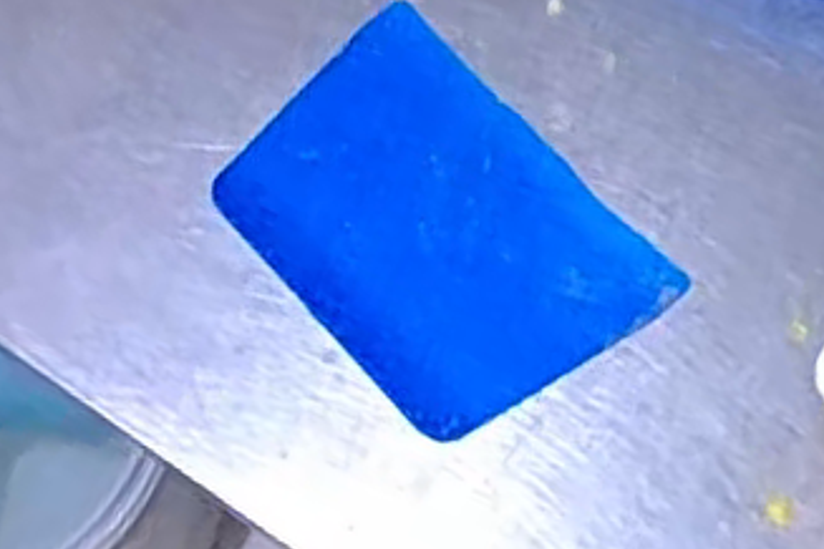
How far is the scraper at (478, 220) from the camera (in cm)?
44.8
